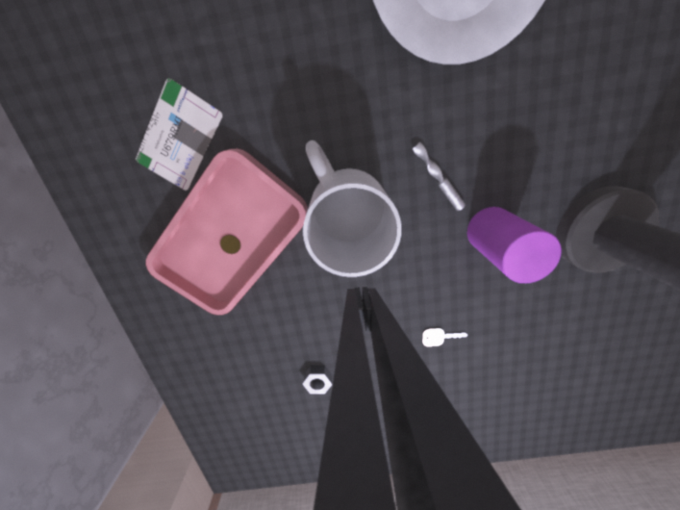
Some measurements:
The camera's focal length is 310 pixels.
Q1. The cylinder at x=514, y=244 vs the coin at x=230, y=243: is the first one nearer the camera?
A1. yep

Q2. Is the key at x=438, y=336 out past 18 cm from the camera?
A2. yep

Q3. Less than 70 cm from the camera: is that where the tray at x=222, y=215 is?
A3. yep

